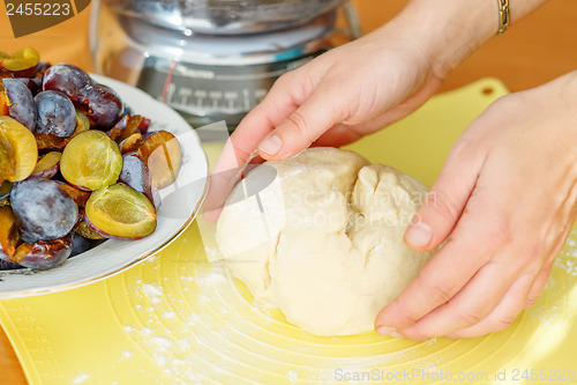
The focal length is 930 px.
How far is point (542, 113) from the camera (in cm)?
61.4
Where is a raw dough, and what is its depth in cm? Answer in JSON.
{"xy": [323, 238], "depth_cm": 65.0}
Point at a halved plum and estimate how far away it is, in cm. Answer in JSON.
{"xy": [120, 213], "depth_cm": 60.8}
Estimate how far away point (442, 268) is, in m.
0.606
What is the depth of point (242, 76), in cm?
77.2
